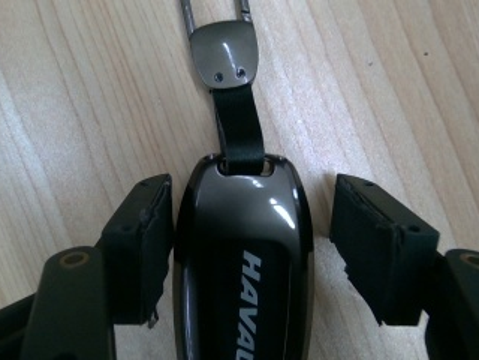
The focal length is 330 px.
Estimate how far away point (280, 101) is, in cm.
10.8
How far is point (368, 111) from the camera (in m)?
0.108
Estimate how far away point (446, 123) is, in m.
0.107
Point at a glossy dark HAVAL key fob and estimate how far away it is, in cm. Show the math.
Position in the image: (243, 281)
Edge pixels: (175, 257), (312, 257)
Size in pixels = 312 − 175 = 137 px
Actual size ≈ 3.5 cm
Distance = focal length × actual size ÷ size in pixels = 330 × 3.5 ÷ 137 = 8.4 cm
